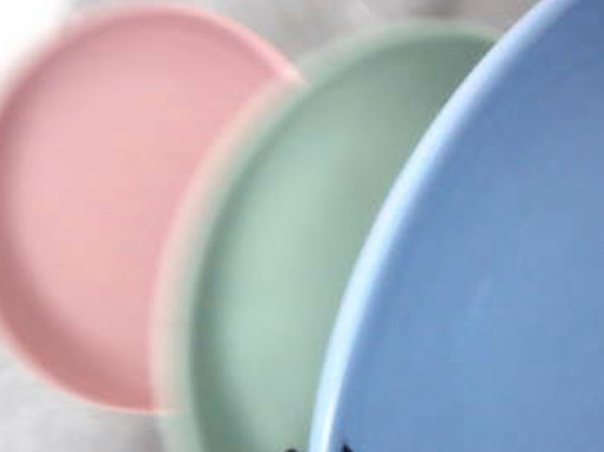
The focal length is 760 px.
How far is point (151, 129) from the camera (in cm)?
37.7
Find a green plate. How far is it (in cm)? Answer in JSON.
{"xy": [277, 235], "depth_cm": 24.3}
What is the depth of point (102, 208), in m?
0.38
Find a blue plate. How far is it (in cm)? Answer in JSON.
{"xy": [584, 358], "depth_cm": 16.4}
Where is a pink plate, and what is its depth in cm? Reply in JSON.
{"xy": [97, 139], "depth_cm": 36.6}
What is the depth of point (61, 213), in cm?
36.8
